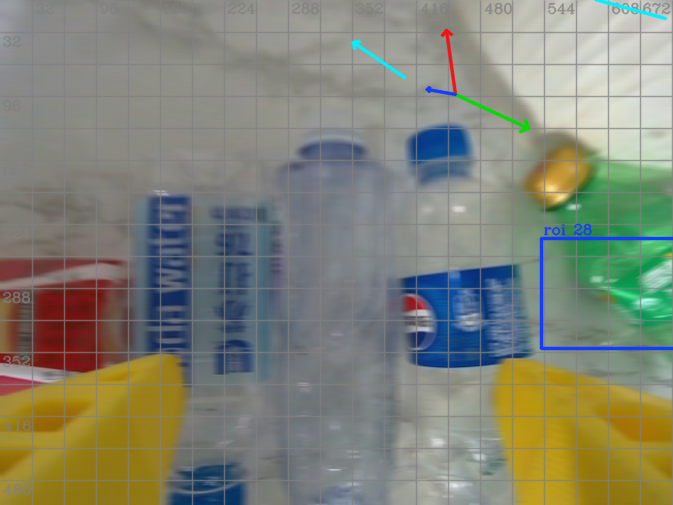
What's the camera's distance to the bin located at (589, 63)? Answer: 0.167 m
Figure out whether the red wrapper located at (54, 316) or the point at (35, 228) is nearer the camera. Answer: the red wrapper located at (54, 316)
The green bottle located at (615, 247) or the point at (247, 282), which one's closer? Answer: the point at (247, 282)
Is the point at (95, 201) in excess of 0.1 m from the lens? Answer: yes
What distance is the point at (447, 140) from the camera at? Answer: 0.201 m
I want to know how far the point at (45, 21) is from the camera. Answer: 0.217 m
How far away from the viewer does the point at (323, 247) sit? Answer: 0.182 m
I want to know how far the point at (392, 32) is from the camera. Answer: 0.241 m
